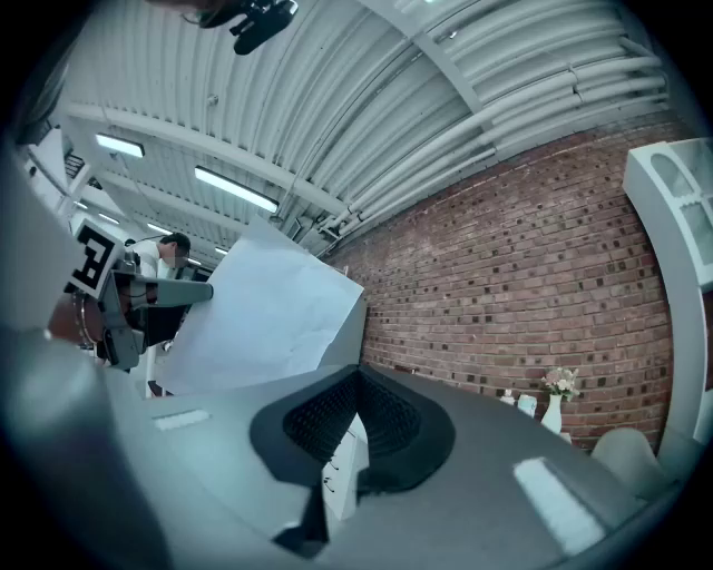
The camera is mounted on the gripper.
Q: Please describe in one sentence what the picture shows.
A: A fisheye view from a gripper shows its dark textured fingers in the foreground, a large pale sheet-like panel, a second device bearing a black-and-white square marker, and a room with a brick wall, a vase of flowers and ceiling lights.
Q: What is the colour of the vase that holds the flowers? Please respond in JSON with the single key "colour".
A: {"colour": "white"}
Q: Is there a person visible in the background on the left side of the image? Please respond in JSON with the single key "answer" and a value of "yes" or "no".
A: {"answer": "yes"}
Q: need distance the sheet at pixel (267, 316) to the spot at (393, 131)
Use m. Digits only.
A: 1.800
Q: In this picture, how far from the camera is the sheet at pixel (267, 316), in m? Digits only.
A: 0.193
